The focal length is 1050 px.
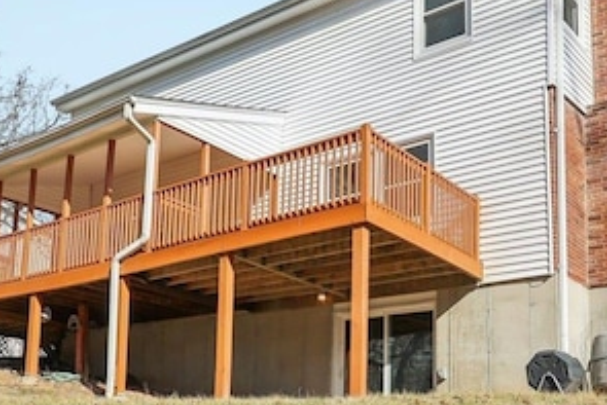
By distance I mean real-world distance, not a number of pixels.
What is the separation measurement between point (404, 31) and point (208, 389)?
6950 mm

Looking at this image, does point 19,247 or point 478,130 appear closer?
point 478,130

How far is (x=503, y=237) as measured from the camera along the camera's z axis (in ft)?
50.0

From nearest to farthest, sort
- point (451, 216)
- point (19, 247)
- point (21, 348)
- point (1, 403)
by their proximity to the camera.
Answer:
point (1, 403) → point (451, 216) → point (19, 247) → point (21, 348)

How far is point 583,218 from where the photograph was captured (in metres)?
15.4

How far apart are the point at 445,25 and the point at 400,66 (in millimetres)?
962

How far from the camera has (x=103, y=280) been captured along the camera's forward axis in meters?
17.0

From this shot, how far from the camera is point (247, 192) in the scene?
48.8 feet

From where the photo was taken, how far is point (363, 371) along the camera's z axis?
13.4 metres

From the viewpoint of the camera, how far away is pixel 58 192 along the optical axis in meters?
21.9

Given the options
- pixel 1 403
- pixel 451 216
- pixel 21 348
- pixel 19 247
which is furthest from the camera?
pixel 21 348

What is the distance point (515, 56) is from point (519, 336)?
162 inches

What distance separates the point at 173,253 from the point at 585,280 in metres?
5.92

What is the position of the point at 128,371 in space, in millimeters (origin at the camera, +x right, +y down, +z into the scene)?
(-3315, 3194, 19759)

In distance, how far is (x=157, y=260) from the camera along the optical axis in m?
15.9

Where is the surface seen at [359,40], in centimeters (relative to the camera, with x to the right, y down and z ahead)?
(93, -275, 1777)

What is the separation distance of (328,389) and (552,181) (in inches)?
187

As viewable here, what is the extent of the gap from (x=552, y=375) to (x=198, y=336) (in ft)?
23.6

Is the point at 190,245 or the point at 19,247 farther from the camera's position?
the point at 19,247

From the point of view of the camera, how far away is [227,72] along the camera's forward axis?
20060mm

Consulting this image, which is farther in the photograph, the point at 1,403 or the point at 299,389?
the point at 299,389

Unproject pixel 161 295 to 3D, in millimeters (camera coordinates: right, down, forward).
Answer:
(-2417, 1573, 17753)

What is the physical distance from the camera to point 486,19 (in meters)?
16.2
